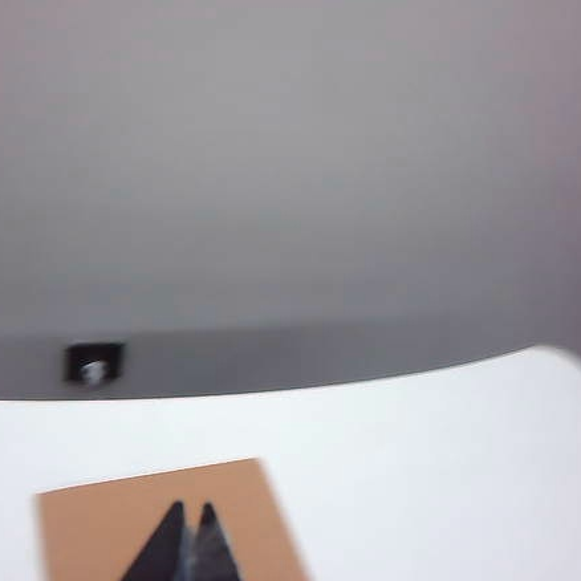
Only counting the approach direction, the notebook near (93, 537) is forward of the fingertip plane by 22.4 cm.
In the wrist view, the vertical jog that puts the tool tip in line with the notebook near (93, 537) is 28.7 cm down.
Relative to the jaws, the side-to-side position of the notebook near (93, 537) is 10.3 cm left.
